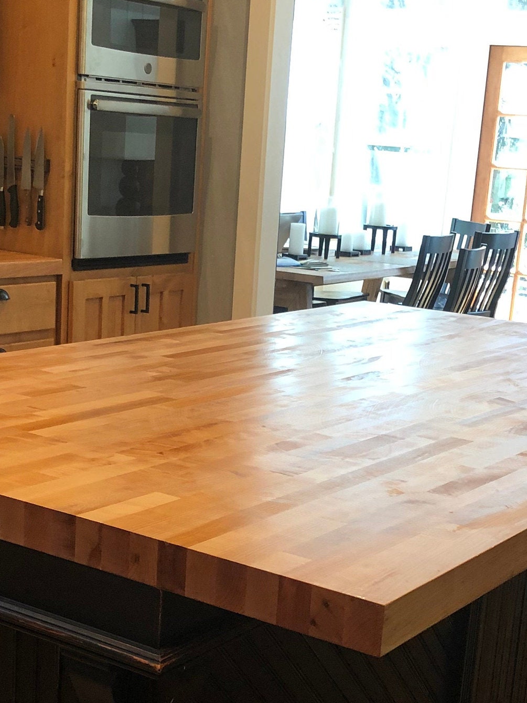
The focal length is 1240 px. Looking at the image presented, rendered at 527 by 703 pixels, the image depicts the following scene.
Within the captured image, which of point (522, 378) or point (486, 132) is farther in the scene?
point (486, 132)

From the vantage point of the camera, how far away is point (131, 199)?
4.48 m

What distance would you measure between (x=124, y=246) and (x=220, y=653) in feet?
10.3

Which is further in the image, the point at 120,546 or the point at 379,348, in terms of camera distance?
the point at 379,348

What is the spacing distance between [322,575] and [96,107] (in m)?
3.36

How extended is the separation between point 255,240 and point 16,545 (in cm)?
339

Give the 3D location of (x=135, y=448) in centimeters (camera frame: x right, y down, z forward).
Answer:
(-16, 12, 156)

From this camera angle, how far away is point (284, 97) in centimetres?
476

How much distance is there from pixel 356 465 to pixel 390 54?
316 inches

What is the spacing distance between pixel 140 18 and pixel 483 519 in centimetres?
340

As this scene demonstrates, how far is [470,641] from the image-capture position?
2.12 meters

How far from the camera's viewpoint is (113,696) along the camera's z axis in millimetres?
1374

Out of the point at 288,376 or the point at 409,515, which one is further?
the point at 288,376

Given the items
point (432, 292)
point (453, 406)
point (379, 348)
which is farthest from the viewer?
point (432, 292)

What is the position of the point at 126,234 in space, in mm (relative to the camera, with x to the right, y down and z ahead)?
(-487, -409, 4466)

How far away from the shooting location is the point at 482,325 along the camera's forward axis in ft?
10.2

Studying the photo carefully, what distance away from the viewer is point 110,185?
4.39m

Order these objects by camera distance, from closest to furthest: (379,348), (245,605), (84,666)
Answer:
(245,605) → (84,666) → (379,348)

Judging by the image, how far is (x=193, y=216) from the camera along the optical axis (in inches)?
189

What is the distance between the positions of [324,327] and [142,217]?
183cm

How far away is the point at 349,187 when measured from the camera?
9254mm

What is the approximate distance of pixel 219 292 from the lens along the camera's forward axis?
4.83 meters

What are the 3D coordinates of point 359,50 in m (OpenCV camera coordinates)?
(0.67, -2.09, 9.07)
